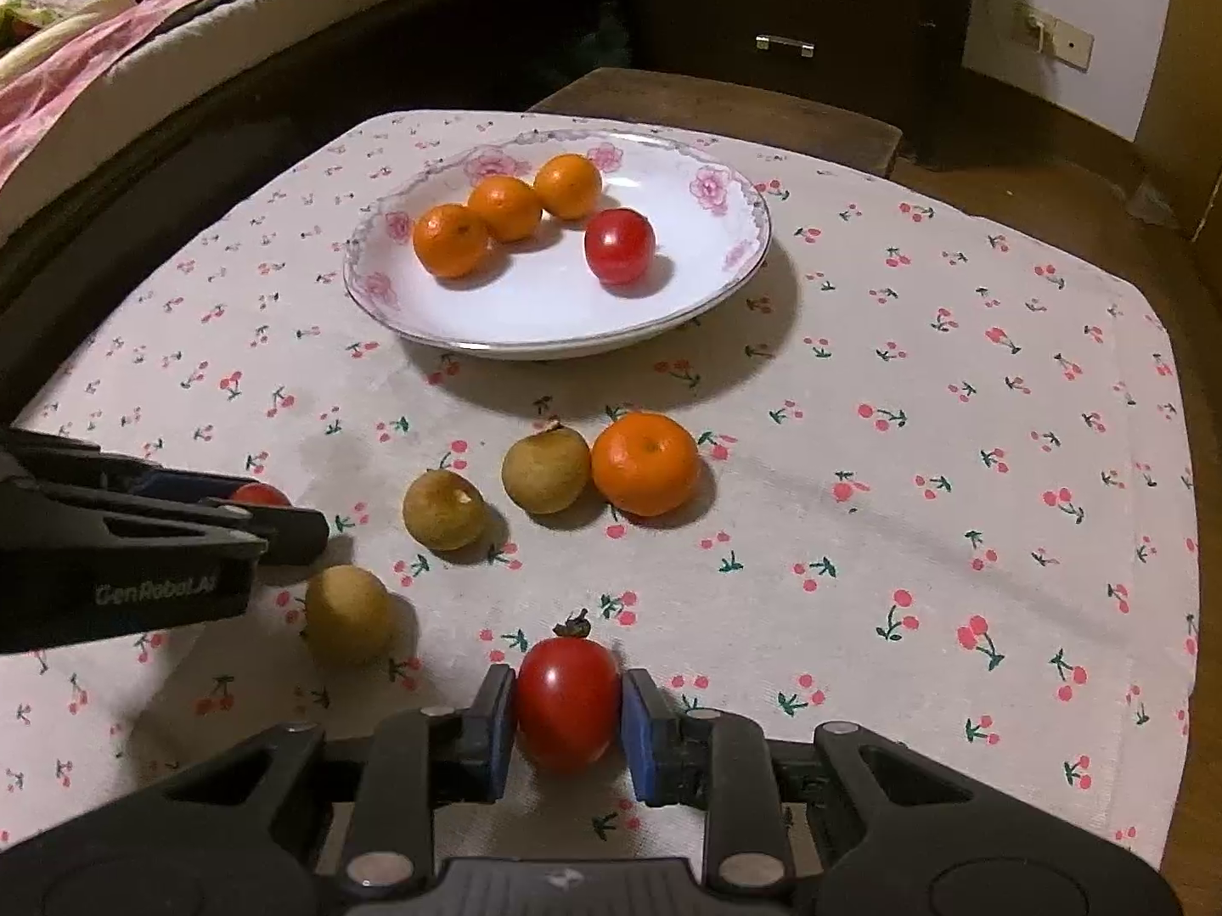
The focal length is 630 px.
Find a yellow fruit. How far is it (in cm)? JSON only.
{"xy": [348, 610], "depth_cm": 17.8}
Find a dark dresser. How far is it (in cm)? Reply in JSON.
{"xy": [858, 28], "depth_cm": 64.6}
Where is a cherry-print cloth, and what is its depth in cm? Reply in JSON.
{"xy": [938, 537], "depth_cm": 18.8}
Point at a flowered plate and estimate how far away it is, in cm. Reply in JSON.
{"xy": [532, 304], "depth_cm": 26.0}
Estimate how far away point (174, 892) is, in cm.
4.6
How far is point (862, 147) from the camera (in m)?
0.356
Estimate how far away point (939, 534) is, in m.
0.188
